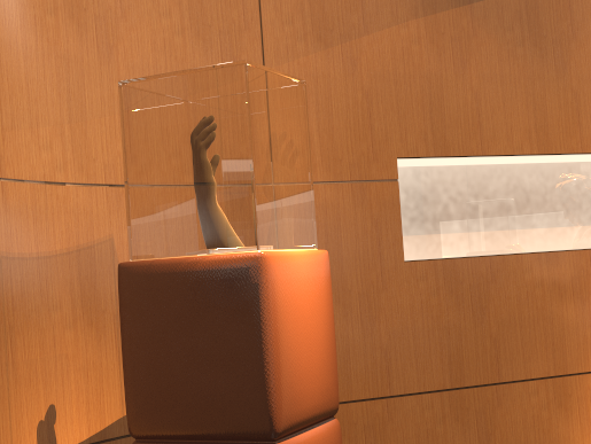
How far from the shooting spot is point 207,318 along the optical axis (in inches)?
104

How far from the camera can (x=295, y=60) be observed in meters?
3.85

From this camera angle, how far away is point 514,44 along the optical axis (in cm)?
427

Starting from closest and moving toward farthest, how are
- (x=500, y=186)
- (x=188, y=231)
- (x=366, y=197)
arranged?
(x=188, y=231)
(x=366, y=197)
(x=500, y=186)

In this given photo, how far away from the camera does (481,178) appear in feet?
13.7

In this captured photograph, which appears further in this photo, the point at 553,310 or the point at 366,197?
the point at 553,310

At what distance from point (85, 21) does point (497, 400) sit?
2182mm

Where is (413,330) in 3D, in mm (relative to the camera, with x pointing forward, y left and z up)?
(3978, -457, -424)

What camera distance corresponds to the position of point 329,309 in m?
2.95

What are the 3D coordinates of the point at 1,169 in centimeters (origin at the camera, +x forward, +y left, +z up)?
(294, 86, 15)

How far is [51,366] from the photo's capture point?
307 cm

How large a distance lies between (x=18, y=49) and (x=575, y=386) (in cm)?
263

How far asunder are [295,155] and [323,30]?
1.15 meters

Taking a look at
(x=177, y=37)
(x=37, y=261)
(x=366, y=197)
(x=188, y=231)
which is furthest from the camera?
(x=366, y=197)

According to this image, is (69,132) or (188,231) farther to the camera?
(69,132)

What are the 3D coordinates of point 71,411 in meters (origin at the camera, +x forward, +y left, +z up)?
(3.14, 0.70, -0.59)

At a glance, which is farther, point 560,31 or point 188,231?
point 560,31

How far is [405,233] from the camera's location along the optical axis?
4004mm

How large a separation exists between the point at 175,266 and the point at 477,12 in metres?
2.10

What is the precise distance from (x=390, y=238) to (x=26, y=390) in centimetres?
160

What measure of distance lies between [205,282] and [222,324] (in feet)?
0.38

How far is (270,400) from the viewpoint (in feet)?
8.45

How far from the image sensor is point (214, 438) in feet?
8.71
